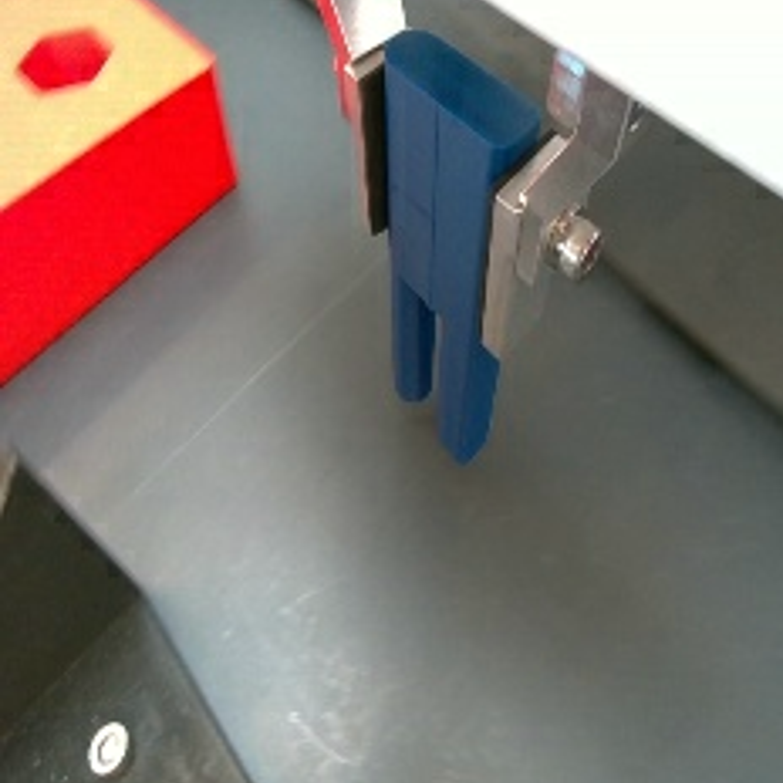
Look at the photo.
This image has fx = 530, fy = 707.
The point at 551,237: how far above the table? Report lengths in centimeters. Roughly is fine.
Roughly 10 centimetres.
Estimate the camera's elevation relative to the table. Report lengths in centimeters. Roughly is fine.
Roughly 18 centimetres.
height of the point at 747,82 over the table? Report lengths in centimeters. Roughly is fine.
Roughly 15 centimetres.
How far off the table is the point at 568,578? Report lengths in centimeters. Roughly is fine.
Roughly 0 centimetres.
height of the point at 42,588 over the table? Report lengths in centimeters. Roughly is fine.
Roughly 4 centimetres.
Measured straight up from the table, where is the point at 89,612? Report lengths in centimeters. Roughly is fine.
Roughly 2 centimetres.
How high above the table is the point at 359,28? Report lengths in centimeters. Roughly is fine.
Roughly 11 centimetres.
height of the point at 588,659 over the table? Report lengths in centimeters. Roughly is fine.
Roughly 0 centimetres.
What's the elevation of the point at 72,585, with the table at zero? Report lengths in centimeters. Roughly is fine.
Roughly 3 centimetres.
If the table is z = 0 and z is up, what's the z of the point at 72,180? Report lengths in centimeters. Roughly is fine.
Roughly 4 centimetres.
